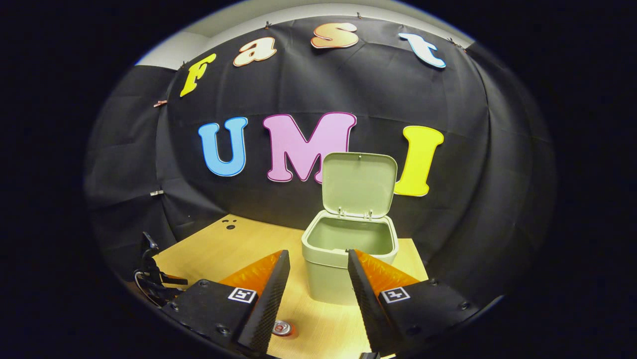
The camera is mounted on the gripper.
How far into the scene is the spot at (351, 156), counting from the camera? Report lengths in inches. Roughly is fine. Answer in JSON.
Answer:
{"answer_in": 15}
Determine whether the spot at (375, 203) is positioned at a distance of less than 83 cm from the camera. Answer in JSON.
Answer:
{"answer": true}
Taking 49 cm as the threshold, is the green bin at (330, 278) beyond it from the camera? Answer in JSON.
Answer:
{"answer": false}
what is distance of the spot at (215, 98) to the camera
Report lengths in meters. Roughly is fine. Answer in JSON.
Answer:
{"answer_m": 0.54}
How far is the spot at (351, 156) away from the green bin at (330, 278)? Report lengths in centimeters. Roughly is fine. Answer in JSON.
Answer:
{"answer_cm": 32}
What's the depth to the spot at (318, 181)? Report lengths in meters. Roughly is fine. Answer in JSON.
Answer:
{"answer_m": 0.62}
